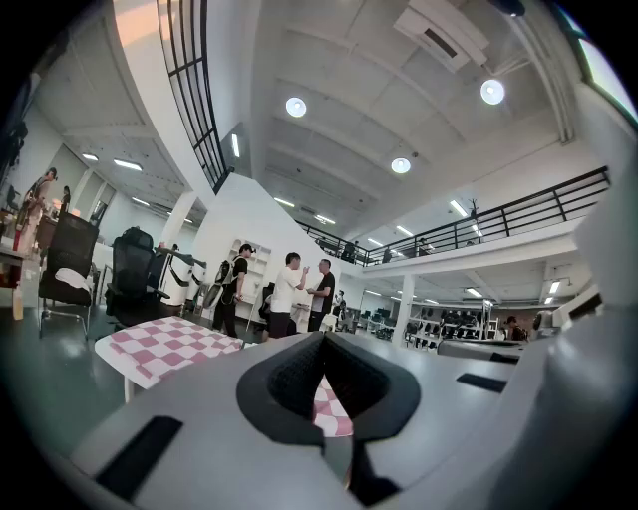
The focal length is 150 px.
the spot at pixel (375,249) observed depth - 5.74 m
proximity winner the spot at pixel (322,127) vs the spot at pixel (432,341) - the spot at pixel (432,341)
the spot at pixel (390,233) camera depth - 6.44 m
the spot at pixel (242,322) camera range - 3.01 m
measured distance the spot at pixel (432,341) to the spot at pixel (390,233) - 4.71 m
Euclidean distance the spot at pixel (271,176) to the spot at pixel (322,127) - 3.12 m
the spot at pixel (271,176) depth value - 6.00 m
the spot at pixel (242,322) to the spot at pixel (375,249) dist - 5.03 m
